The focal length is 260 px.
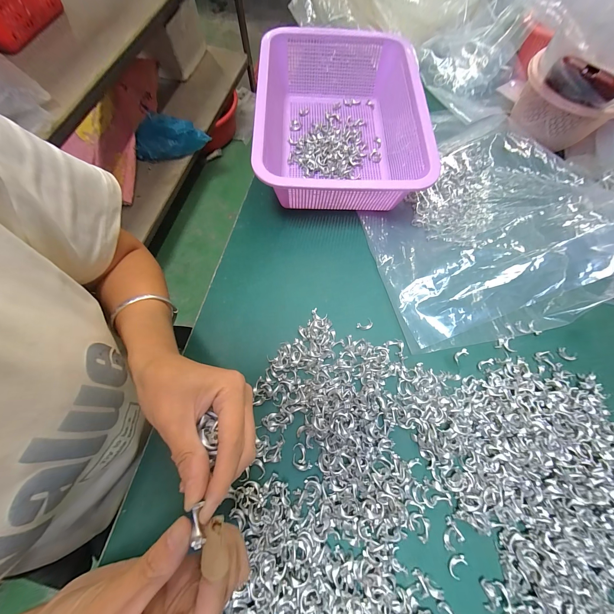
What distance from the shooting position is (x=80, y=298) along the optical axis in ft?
0.691

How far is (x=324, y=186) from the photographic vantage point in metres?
0.288

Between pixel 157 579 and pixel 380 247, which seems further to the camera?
pixel 380 247

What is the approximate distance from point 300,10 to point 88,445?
2.266 ft

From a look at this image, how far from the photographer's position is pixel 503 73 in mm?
443

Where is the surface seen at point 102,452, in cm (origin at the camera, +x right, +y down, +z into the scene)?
(-17.4, 12.3, 21.9)

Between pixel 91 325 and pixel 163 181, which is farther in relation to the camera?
pixel 163 181

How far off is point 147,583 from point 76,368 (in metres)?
0.139

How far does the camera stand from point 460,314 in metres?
0.287

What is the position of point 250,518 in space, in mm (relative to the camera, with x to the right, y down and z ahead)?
(-53, 199, 242)

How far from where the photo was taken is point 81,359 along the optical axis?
19.1cm

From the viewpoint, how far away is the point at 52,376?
171mm

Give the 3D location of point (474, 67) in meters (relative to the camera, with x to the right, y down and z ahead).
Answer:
(0.288, -0.412, 0.444)

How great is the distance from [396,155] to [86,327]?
17.04 inches

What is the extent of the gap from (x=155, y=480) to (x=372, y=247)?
0.364 metres

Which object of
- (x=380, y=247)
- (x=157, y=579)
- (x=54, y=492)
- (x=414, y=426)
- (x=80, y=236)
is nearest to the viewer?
(x=157, y=579)

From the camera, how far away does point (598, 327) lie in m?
0.319

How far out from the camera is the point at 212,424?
6.88 inches

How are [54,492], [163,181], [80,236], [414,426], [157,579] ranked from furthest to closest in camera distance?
1. [163,181]
2. [414,426]
3. [80,236]
4. [54,492]
5. [157,579]

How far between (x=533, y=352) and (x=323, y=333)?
254 millimetres

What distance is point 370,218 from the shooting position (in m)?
0.372

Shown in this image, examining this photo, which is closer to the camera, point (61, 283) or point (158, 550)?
point (158, 550)

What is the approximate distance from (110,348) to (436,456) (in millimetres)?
327
